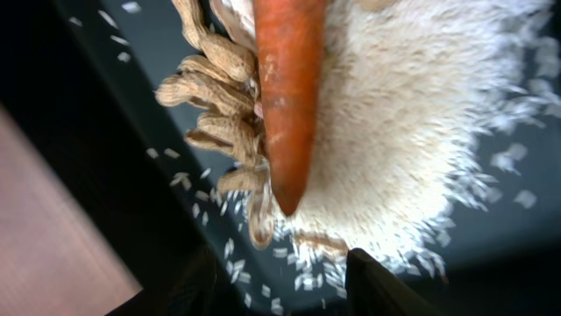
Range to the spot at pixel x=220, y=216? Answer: The depth is 144 mm.
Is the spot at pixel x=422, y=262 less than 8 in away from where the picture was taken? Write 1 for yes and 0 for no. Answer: 1
